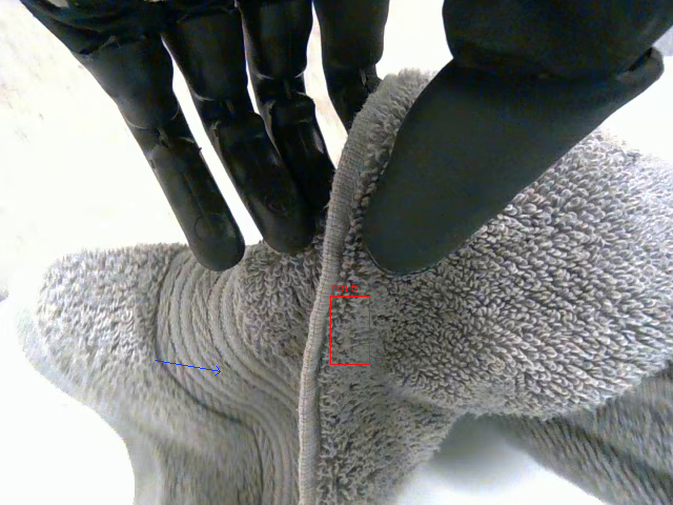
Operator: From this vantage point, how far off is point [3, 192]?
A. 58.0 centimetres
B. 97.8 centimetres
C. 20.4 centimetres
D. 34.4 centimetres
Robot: A. 58.0 centimetres
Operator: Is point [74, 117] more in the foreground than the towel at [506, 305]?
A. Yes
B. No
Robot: B. No
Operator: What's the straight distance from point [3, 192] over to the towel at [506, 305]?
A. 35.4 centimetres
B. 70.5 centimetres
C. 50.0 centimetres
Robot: B. 70.5 centimetres
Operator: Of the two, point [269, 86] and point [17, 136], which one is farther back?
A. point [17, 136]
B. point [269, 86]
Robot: A. point [17, 136]
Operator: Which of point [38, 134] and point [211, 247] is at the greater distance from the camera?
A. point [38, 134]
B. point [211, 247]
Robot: A. point [38, 134]
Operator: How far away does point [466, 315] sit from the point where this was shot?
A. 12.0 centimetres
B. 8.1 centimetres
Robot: A. 12.0 centimetres
